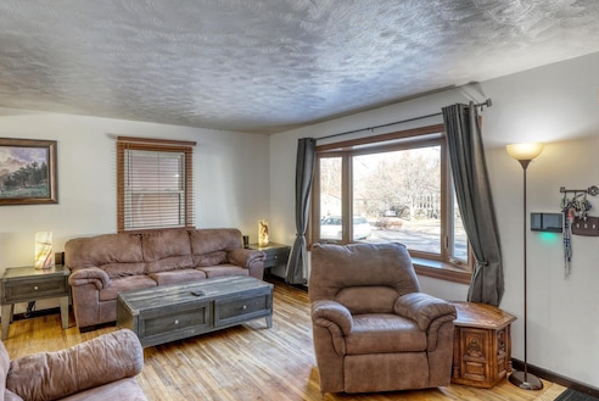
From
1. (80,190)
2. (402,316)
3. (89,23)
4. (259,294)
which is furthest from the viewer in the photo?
(80,190)

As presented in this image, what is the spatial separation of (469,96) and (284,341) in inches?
115

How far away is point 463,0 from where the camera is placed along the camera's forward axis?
1.77 meters

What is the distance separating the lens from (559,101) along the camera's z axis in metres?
2.68

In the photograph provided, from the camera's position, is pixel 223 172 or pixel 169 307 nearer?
pixel 169 307

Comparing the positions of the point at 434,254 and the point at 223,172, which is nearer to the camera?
the point at 434,254

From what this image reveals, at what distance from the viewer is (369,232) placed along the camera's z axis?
15.1 feet

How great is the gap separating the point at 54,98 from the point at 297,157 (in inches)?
119

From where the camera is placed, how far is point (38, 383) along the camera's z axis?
1736mm

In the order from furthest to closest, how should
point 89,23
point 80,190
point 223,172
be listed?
point 223,172, point 80,190, point 89,23

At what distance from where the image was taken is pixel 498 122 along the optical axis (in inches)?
120

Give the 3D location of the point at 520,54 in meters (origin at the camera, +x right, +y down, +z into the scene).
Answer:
(1.59, -1.06, 2.51)

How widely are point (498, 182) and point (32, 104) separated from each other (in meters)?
4.83

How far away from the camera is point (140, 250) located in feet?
14.9

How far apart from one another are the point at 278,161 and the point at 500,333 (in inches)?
160

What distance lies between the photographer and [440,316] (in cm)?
256

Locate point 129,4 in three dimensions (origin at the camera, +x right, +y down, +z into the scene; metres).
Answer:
(-0.87, -1.01, 1.78)

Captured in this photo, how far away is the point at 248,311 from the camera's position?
12.2ft

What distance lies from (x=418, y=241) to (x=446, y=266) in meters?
0.48

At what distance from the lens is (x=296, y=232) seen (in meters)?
5.44

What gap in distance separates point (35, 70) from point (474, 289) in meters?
4.08

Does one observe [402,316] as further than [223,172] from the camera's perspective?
No

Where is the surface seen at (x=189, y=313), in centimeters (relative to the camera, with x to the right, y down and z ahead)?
(-104, 106, 337)
